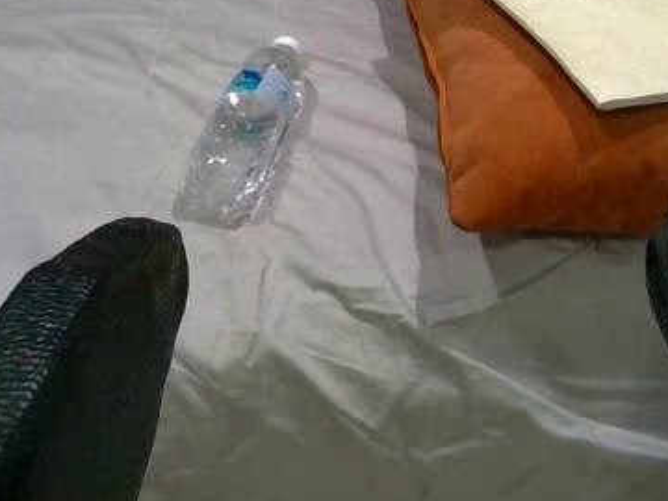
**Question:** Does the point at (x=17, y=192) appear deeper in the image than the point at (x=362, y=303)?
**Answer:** Yep

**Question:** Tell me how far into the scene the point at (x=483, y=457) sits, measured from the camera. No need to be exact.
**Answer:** That's 52 cm.

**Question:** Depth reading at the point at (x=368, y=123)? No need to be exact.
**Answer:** I'd say 61 cm.

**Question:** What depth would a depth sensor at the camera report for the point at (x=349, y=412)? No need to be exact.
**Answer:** It's about 50 cm away.

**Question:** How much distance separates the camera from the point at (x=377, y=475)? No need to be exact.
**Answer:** I'd say 53 cm.

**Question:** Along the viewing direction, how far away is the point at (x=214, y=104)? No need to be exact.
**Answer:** 64 cm, roughly.

